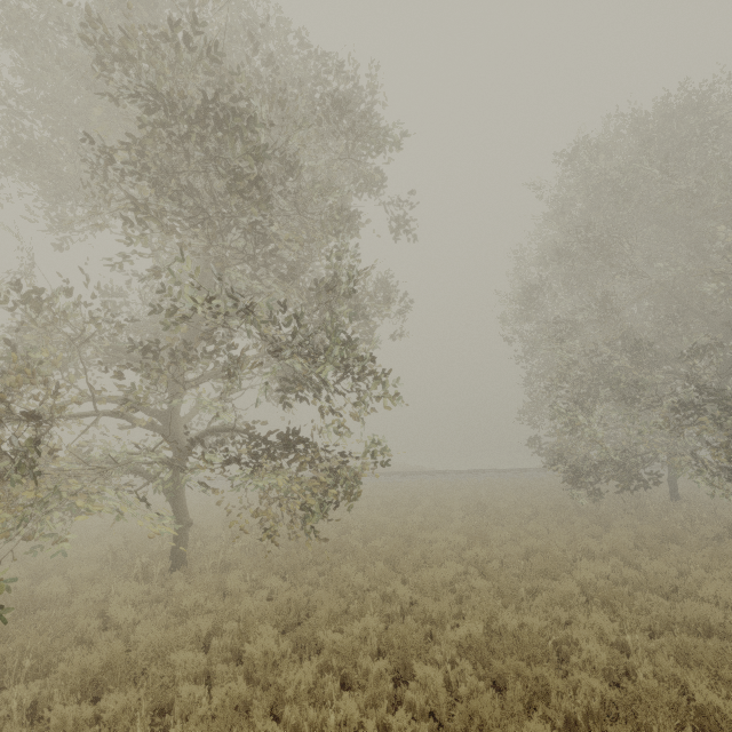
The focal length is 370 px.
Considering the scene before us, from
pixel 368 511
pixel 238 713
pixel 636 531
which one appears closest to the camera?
pixel 238 713

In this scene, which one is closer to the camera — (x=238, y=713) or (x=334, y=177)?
(x=238, y=713)

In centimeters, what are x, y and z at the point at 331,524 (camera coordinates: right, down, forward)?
(-132, 598, 1381)

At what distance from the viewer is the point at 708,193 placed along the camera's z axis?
1112 cm

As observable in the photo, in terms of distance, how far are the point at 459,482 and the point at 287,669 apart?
23439mm

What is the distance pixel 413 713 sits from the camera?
5.04m

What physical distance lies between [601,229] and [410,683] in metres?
15.6

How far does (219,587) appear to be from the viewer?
873cm

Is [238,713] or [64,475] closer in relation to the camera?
[238,713]

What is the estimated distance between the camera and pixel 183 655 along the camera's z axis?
571 cm

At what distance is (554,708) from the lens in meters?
4.81

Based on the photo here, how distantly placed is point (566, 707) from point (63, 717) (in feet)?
20.7

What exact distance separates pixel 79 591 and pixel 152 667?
14.3 feet

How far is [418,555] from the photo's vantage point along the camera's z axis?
1011 cm

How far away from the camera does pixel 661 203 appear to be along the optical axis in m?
12.0

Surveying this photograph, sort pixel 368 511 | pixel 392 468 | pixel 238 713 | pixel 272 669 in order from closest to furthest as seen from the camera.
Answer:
pixel 238 713 < pixel 272 669 < pixel 368 511 < pixel 392 468

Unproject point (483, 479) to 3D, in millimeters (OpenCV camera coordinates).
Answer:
(8879, 8619, 27719)

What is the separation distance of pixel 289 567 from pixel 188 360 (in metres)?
6.23

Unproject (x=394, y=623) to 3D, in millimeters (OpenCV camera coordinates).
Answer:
(525, 4836, 6863)

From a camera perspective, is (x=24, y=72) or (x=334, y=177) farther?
(x=24, y=72)

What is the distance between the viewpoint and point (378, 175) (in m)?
8.41
